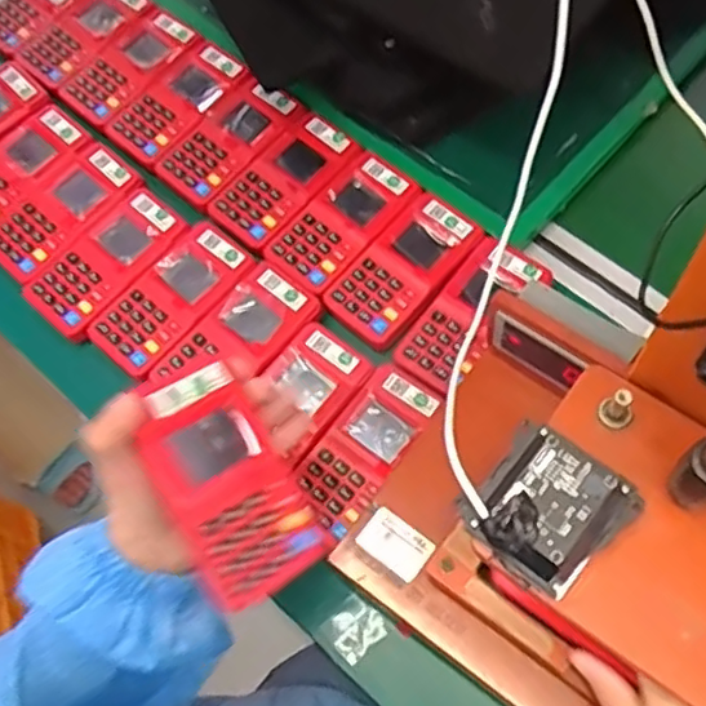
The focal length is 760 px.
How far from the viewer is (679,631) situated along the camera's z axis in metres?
0.30

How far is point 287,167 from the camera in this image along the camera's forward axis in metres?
0.60

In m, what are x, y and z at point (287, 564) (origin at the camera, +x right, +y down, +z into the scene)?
(-0.033, 0.109, 0.394)

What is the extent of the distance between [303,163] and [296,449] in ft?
0.76

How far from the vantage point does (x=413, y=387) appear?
0.51 m

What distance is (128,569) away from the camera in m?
0.40

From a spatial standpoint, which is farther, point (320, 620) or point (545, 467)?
point (320, 620)

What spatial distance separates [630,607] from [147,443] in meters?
0.23

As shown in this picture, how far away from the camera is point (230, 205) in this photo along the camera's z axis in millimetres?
593

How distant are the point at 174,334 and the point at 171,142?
172mm

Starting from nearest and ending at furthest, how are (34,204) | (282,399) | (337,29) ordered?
(282,399) < (337,29) < (34,204)

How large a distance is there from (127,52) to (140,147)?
0.307ft

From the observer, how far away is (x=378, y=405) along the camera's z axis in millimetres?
509

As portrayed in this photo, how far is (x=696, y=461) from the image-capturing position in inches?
11.35

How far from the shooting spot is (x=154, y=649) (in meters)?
0.41

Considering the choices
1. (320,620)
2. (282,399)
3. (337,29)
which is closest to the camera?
(282,399)

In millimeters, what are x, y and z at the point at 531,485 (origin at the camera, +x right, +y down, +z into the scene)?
(74, 55, 310)

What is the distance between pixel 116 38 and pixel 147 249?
0.22 metres

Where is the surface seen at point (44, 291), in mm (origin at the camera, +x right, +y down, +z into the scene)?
(-224, -45, 575)

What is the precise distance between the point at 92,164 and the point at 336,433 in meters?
0.30

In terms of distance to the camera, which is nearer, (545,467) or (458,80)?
(545,467)

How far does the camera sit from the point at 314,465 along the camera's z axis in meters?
0.50

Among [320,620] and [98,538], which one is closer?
[98,538]
